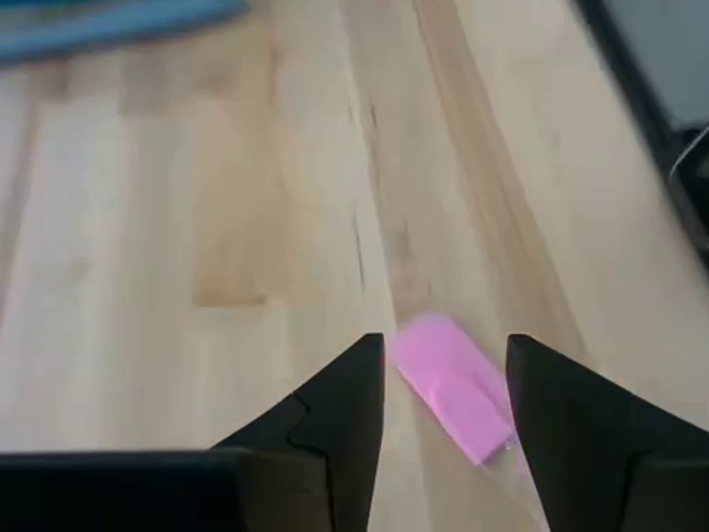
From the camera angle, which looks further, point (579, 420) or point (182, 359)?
point (182, 359)

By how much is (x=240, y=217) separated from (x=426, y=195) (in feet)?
0.302

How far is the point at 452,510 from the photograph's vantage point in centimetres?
17.4

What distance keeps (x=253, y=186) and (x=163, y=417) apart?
0.115 meters

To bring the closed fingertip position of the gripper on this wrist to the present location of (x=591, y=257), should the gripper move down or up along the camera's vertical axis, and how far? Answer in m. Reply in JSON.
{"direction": "up", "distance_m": 0.024}

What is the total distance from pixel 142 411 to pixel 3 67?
0.792 feet

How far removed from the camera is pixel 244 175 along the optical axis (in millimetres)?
253

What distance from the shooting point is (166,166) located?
0.262 m

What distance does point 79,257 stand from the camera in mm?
243

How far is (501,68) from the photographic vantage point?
264 mm

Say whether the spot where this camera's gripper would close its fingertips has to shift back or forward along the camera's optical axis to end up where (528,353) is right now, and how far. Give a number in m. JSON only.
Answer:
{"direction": "back", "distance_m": 0.018}

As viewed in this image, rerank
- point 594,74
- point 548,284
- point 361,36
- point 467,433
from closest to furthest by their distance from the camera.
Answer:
point 467,433 → point 548,284 → point 594,74 → point 361,36

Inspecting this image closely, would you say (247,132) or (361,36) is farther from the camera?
(361,36)

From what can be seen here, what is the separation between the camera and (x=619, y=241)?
209 mm

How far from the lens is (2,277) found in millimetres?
244

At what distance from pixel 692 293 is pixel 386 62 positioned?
20.0cm

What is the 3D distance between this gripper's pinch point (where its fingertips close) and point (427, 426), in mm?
91

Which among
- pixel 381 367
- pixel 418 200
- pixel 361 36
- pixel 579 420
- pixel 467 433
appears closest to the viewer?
pixel 579 420

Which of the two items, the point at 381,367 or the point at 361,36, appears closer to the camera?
the point at 381,367

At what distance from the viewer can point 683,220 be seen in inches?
8.10

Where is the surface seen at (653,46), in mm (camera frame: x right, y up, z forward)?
(172, 127, 258)

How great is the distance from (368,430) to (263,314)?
143 mm

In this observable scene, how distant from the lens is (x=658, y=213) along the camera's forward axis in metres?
0.213

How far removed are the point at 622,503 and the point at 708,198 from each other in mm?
184

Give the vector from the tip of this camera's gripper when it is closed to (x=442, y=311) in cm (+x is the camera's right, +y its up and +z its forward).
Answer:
(1.7, 0.0, 9.9)

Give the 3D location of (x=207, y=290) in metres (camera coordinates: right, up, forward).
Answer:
(-0.067, -0.011, 0.227)

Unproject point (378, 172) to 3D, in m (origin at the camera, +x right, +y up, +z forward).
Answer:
(0.013, 0.048, 0.244)
